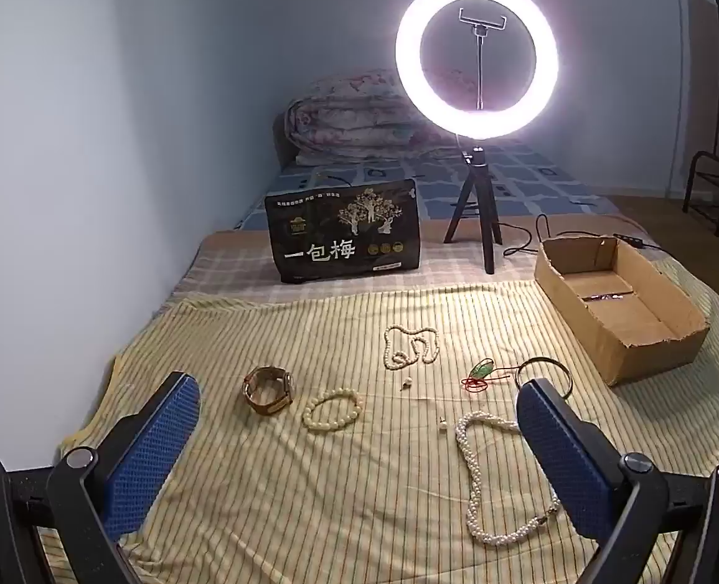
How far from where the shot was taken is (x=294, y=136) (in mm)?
1261

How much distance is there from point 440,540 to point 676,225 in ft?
6.787

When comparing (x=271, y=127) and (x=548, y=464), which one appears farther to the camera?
(x=271, y=127)

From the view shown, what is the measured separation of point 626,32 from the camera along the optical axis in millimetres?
1304

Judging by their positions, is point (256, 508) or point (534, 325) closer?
point (256, 508)

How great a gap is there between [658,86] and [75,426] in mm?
2663

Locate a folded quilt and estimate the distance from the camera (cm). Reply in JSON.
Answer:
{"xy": [347, 119], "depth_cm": 124.9}

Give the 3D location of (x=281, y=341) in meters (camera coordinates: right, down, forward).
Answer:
(-0.103, 0.066, 0.498)

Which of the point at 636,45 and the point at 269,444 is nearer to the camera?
the point at 269,444

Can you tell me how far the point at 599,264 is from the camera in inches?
22.25

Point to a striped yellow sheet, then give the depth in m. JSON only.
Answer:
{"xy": [353, 561], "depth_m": 0.258}

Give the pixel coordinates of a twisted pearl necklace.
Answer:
(475,499)

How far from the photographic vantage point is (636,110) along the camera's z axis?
154.8 cm

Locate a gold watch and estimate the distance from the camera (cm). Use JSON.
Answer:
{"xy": [267, 388], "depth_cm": 42.7}

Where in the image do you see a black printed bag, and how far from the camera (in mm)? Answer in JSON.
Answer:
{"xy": [344, 231], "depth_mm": 602}

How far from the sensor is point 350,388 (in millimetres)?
425

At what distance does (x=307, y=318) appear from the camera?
53.8cm

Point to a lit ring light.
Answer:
[476, 57]

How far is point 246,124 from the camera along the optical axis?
3.288 feet

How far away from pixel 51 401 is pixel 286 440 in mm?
287

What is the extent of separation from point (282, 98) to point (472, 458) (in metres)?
1.433

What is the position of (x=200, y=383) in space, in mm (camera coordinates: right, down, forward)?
(-193, 114, 432)

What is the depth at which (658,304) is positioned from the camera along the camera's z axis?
1.464 feet
